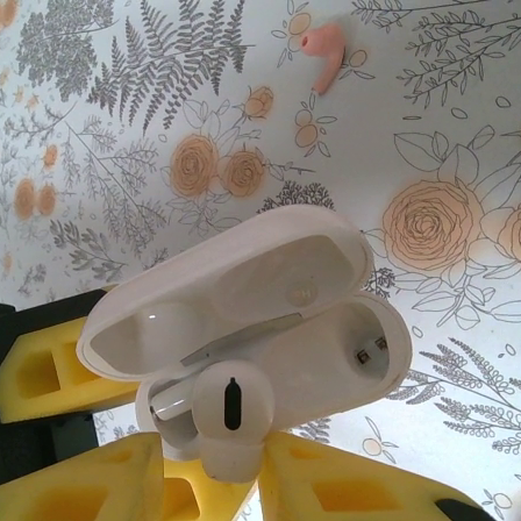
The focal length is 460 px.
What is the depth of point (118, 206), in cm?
33.7
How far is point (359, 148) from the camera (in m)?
0.217
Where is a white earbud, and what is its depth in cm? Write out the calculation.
Pixel: (230, 407)
Opposite edges: (233, 361), (233, 482)
Size in pixels = 482 - 361 = 121 px
True size ≈ 2.4 cm
Depth = focal length · true size / size in pixels = 460 · 2.4 / 121 = 9.1 cm
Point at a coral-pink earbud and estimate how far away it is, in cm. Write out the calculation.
Pixel: (327, 52)
Opposite edges: (318, 28), (334, 79)
Size in pixels = √((334 - 318)² + (79 - 28)²) = 53 px
True size ≈ 2.5 cm
Depth = focal length · true size / size in pixels = 460 · 2.5 / 53 = 21.7 cm
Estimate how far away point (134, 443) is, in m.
0.084
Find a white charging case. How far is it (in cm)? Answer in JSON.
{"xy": [341, 337], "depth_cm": 9.3}
